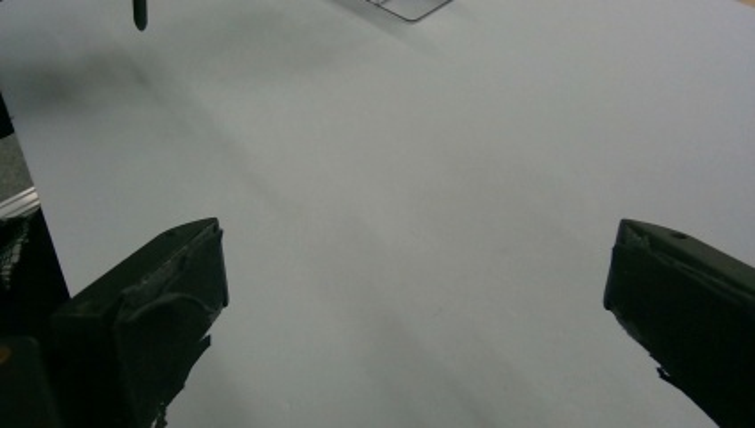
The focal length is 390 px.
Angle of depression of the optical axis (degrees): 57
